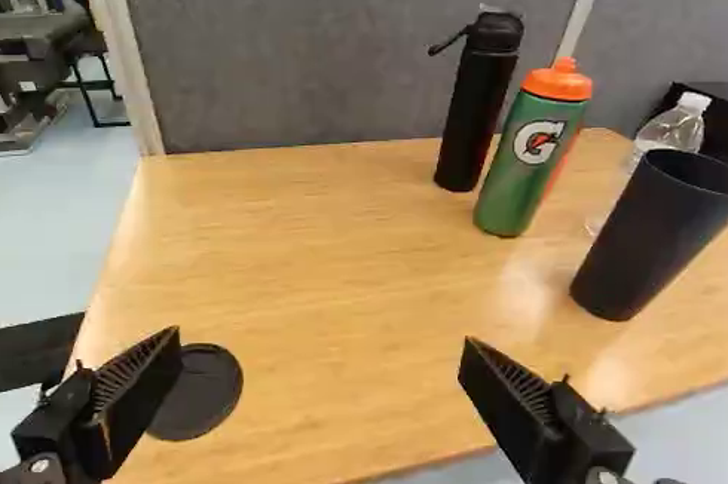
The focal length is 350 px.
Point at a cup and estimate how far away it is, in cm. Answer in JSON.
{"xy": [657, 239], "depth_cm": 32.1}
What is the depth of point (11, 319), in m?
1.257
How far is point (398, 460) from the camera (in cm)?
27.7
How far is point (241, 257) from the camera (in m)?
0.457
